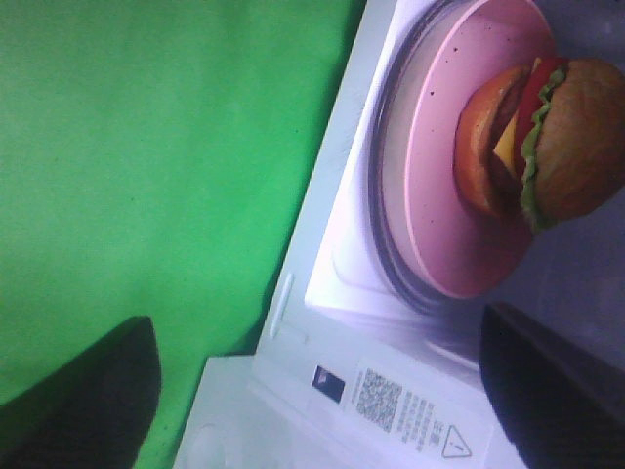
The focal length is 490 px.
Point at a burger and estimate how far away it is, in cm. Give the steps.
Pixel: (539, 150)
Opposite edges: (539, 58), (539, 231)
Size in the image = 231 - 58 = 173 px
True size ≈ 11.0 cm
Depth = focal length · true size / size in the image = 490 · 11.0 / 173 = 31.2 cm
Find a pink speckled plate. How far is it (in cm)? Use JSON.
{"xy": [461, 251], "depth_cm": 34.9}
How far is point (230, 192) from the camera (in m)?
0.30
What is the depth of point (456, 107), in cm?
32.9
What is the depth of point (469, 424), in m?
0.17
